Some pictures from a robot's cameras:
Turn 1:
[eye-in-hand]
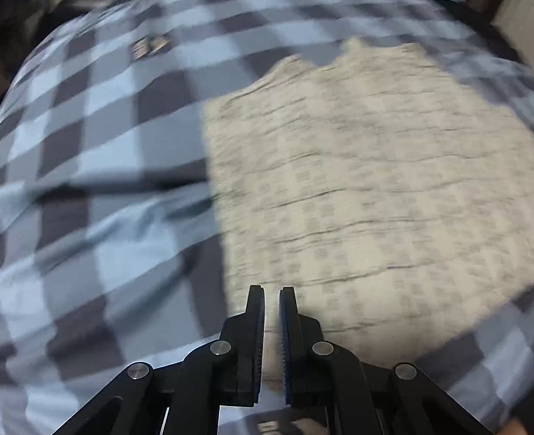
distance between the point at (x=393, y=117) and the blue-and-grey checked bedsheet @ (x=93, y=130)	35.7 centimetres
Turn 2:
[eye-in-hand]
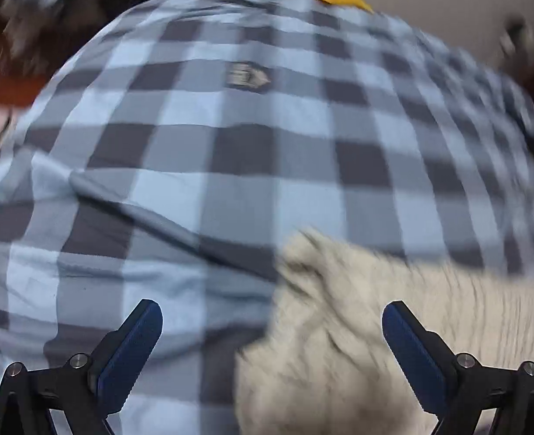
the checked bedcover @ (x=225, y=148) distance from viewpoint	28.6 centimetres
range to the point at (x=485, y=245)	29.9 centimetres
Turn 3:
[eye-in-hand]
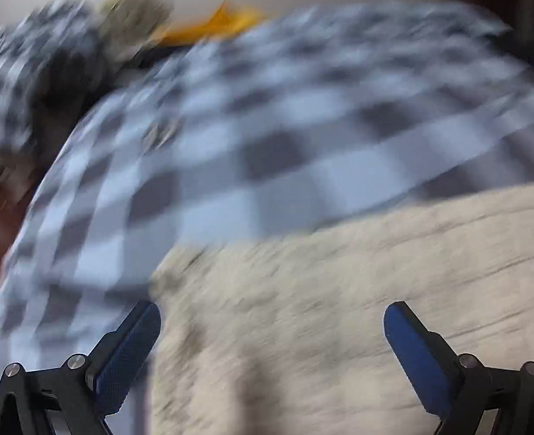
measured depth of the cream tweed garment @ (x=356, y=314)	17.6 centimetres
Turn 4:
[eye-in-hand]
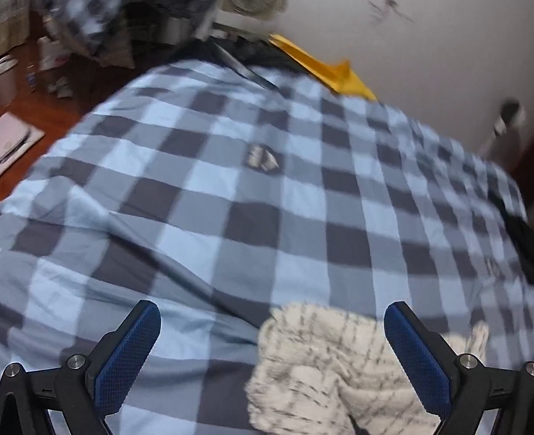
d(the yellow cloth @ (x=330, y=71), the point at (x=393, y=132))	27.8 centimetres
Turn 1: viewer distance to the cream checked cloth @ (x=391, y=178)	23.0 centimetres
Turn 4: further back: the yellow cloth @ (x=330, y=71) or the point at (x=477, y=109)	the point at (x=477, y=109)
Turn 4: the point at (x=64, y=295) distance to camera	24.5 centimetres
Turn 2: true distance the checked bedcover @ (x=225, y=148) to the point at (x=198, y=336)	19.4 centimetres
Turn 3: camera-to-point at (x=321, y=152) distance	30.0 centimetres
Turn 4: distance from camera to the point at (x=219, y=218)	38.7 centimetres
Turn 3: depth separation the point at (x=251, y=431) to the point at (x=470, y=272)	2.3 centimetres
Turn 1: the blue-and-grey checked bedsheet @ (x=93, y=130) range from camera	27.1 centimetres
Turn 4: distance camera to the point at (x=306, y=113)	64.8 centimetres
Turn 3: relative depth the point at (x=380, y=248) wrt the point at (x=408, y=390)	6.2 centimetres
